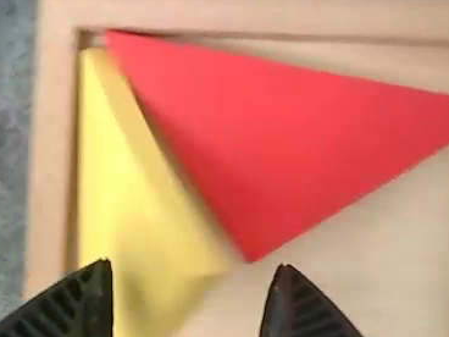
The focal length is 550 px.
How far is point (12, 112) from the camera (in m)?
0.150
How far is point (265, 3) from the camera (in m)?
0.131
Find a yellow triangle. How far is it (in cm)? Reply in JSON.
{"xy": [127, 222], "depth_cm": 12.6}
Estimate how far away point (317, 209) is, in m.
0.134
